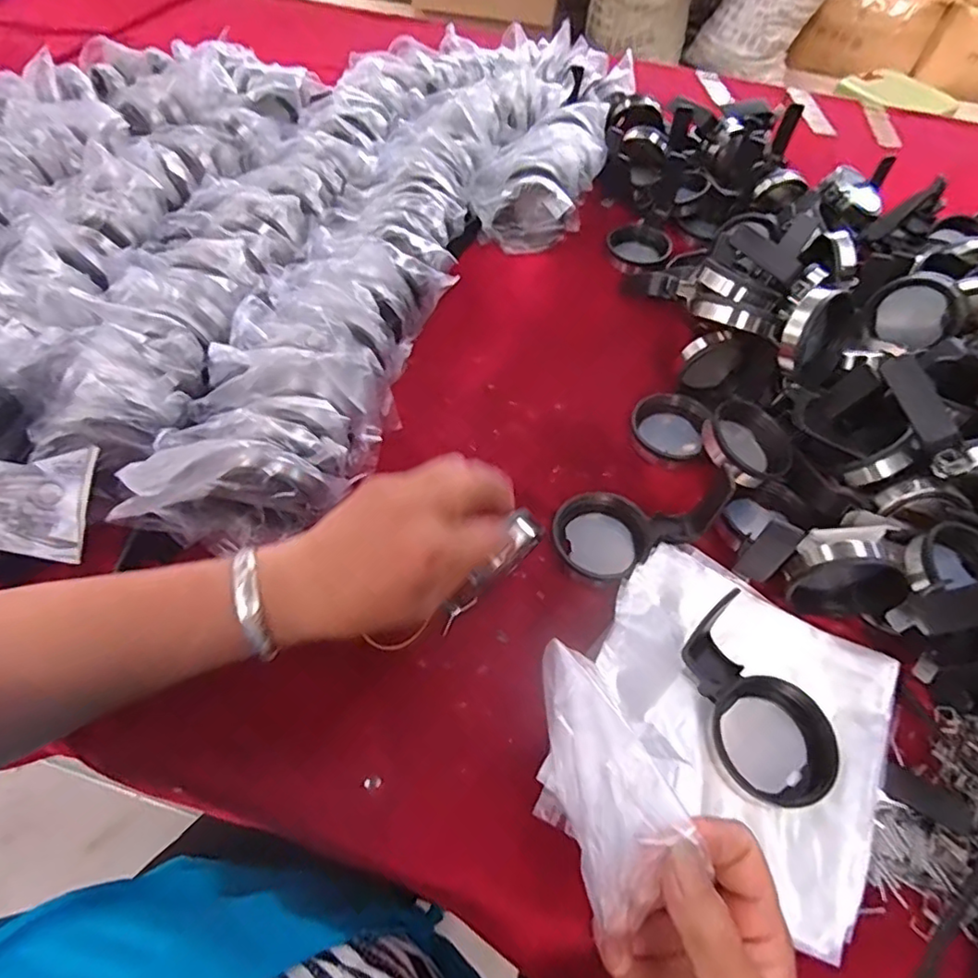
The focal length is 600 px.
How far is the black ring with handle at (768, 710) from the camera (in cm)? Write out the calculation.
Edge pixels: (695, 627), (815, 804)
Real size ~ 12.7 cm
Apparent size = sqrt((815 - 695)**2 + (804 - 627)**2) = 214 px
Depth = focal length * real size / apparent size = 600 * 12.7 / 214 = 35.6 cm
